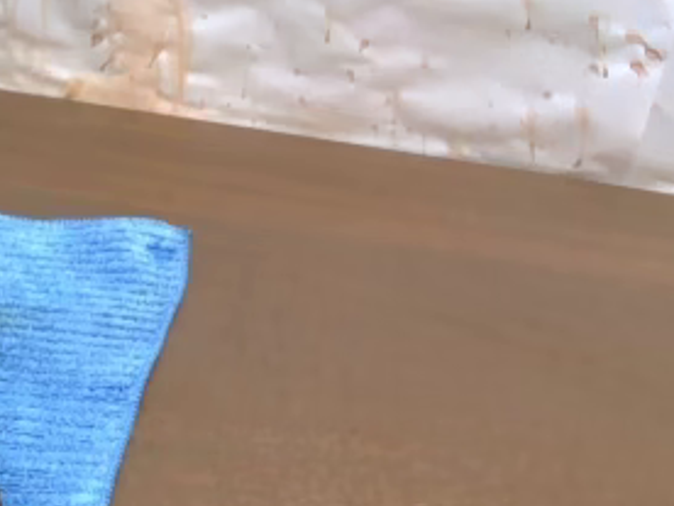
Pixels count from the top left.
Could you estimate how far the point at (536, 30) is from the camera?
575 mm
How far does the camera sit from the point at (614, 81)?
594 mm
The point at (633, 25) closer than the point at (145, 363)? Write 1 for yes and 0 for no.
0
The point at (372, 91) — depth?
597 mm
